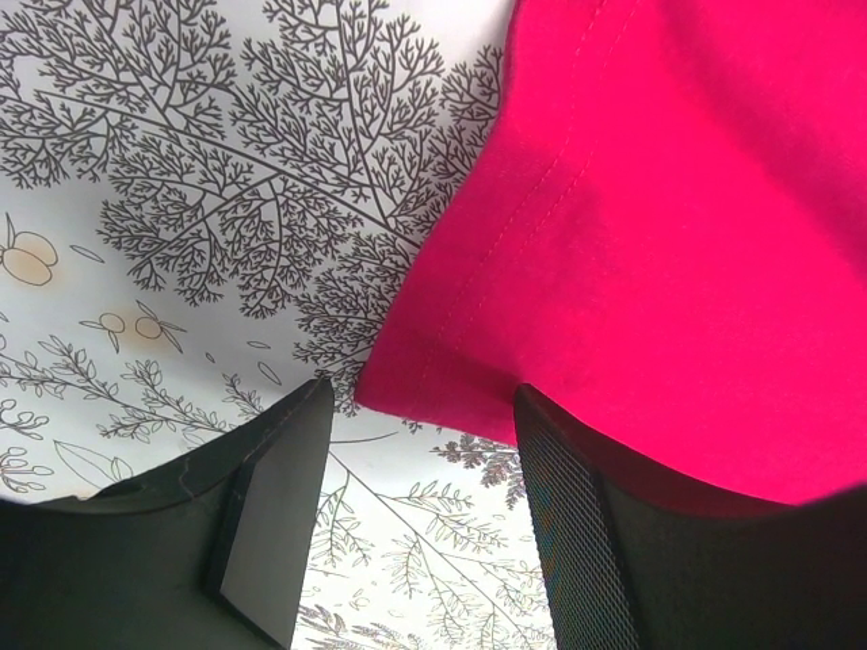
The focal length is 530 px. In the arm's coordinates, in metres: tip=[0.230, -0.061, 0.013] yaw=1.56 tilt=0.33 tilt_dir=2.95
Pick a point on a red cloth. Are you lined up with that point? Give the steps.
Red cloth: at (645, 253)
Spot straight below the gripper: (417, 391)
Error right in the picture: about 0.056 m
Error up in the picture: about 0.043 m
Picture right, in the arm's axes = (cos(yaw), sin(yaw)) = (cos(1.56), sin(1.56)) = (0.011, 1.000)
Picture up, in the arm's axes = (-sin(yaw), cos(yaw)) = (-1.000, 0.011)
Move = error right * picture right + error up * picture up = 0.056 * (0.011, 1.000) + 0.043 * (-1.000, 0.011) = (-0.042, 0.056) m
New position = tip + move = (0.230, -0.061) + (-0.042, 0.056) = (0.188, -0.005) m
Length of the move = sqrt((-0.042)^2 + 0.056^2) = 0.070 m
Lined up (within 0.02 m)? 0.070 >= 0.02, so no
